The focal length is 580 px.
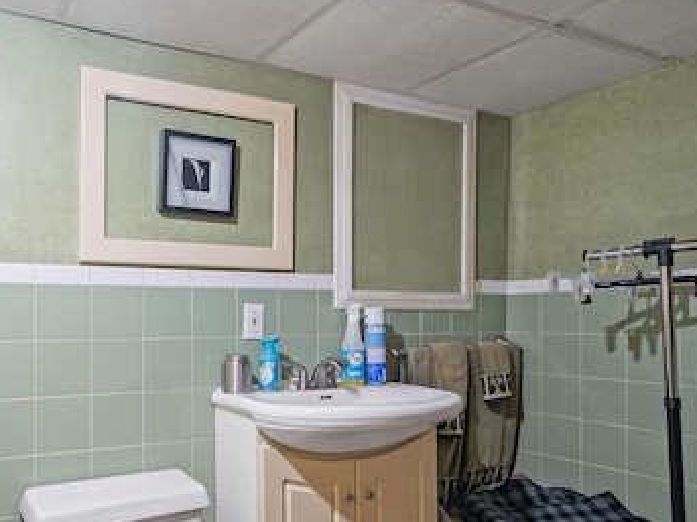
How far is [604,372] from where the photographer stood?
2.35m

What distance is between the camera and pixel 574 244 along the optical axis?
8.23 feet

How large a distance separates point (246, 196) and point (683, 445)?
1.68 m

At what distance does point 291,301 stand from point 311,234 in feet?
0.85

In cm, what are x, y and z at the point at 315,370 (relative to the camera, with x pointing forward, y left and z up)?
(203, 12, -39)

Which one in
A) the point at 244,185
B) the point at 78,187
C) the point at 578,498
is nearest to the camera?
the point at 78,187

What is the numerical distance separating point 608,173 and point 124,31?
1808mm

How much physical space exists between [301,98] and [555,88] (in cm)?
98

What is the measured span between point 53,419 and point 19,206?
622 mm

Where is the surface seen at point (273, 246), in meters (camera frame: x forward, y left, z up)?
(2.00, 0.27, 0.05)

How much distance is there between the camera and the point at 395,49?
6.50ft

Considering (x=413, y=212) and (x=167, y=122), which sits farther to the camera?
(x=413, y=212)

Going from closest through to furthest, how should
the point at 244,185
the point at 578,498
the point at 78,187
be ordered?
1. the point at 78,187
2. the point at 244,185
3. the point at 578,498

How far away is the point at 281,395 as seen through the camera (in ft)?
6.07

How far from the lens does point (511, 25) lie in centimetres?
189

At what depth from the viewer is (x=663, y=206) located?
2279 millimetres

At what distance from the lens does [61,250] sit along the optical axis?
1578 mm

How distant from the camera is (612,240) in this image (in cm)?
240

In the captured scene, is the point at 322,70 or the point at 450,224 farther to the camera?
the point at 450,224

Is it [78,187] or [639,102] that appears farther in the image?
[639,102]

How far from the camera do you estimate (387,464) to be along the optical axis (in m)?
1.83

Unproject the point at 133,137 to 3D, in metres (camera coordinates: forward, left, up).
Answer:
(1.73, 0.67, 0.38)

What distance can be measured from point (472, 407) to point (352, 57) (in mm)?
1371
